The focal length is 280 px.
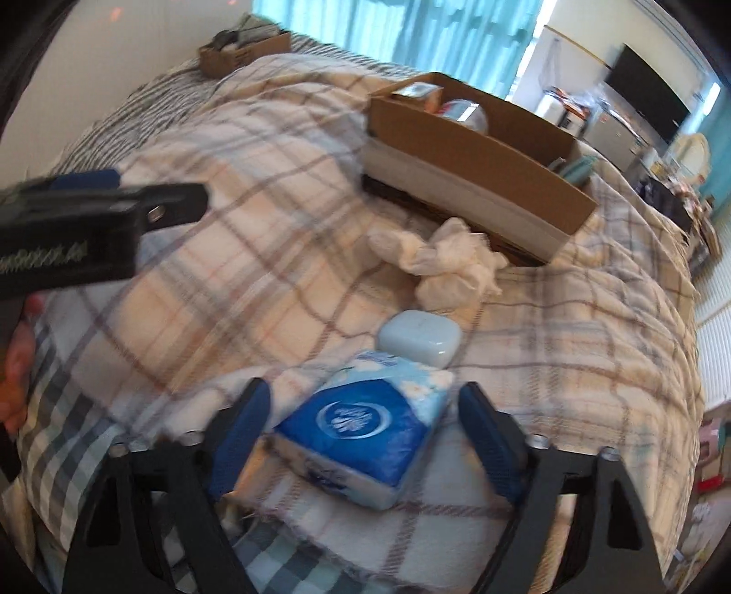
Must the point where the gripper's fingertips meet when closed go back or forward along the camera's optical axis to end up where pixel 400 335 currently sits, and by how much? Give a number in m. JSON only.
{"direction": "forward", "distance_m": 0.043}

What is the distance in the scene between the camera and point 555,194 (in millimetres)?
179

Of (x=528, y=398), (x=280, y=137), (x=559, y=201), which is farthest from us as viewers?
(x=280, y=137)

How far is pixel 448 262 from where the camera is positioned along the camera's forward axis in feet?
0.618

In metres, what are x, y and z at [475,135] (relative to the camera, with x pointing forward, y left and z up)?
(0.179, -0.086, 0.135)

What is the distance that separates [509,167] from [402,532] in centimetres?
24.3

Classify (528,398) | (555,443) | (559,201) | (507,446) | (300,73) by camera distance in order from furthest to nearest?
1. (300,73)
2. (559,201)
3. (528,398)
4. (555,443)
5. (507,446)

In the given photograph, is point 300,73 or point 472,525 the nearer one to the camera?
point 472,525

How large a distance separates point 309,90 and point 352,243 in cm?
25.1

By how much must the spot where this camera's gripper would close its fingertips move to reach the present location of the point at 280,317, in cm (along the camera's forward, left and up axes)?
(2.9, 5.0, 3.1)

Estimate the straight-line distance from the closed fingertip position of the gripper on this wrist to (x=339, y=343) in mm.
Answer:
51

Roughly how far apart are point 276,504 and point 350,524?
28 mm

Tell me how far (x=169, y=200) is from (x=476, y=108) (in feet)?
1.081

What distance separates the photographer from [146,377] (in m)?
0.100

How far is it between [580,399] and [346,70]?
0.599 m

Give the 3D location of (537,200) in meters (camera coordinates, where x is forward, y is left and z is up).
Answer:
(0.193, -0.145, 0.089)

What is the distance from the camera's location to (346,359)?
0.156m

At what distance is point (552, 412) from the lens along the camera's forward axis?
11.1 cm

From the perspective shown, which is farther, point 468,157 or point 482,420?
point 468,157

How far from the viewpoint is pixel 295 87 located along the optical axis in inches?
10.94

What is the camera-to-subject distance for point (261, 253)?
0.523 feet

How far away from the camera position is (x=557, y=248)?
21.8cm

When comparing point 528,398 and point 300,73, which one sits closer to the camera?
point 528,398

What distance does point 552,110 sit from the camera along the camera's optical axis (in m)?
1.132

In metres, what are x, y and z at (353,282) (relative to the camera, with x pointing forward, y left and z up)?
(0.212, 0.009, 0.019)

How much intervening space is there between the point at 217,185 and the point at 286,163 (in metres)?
0.064

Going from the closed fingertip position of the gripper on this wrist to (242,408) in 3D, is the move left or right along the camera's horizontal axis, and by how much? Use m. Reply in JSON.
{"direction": "left", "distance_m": 0.042}
